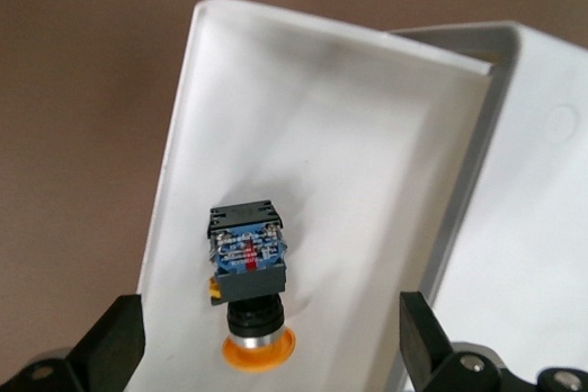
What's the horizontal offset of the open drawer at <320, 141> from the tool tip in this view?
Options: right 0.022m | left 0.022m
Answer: right 0.022m
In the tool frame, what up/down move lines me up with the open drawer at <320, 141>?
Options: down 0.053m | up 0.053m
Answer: up 0.053m
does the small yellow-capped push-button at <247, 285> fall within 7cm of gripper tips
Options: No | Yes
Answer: Yes
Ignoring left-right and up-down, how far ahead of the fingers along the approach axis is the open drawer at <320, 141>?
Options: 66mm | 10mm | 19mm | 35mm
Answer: 66mm
